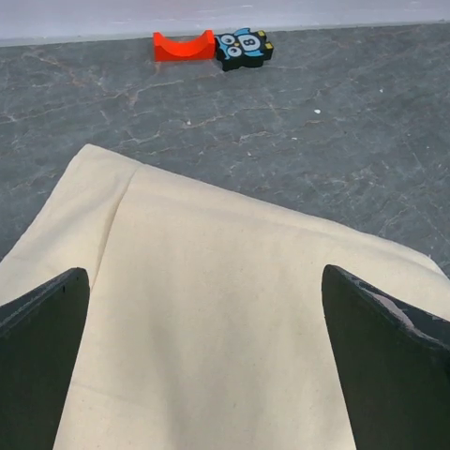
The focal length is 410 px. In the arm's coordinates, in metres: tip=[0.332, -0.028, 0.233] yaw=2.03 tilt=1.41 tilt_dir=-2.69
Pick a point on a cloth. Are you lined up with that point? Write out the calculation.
Cloth: pixel (206, 374)
Going straight down, the gripper lands at: (195, 359)
Offset right in the picture ≈ 0.008 m
Offset up in the picture ≈ -0.009 m
Picture right, in the arm's axes = (cos(yaw), sin(yaw)) = (cos(2.03), sin(2.03)) = (-0.443, 0.896)
Picture up, in the arm's axes = (-sin(yaw), cos(yaw)) = (-0.896, -0.443)
Move = offset right × picture right + offset up × picture up = 0.008 × (-0.443, 0.896) + (-0.009) × (-0.896, -0.443) = (0.005, 0.011) m
New position = tip + move = (0.332, -0.028) + (0.005, 0.011) = (0.337, -0.017) m
Distance to move = √(0.005² + 0.011²) = 0.012 m
Lined up (within 0.02 m)? 0.012 < 0.02, so yes
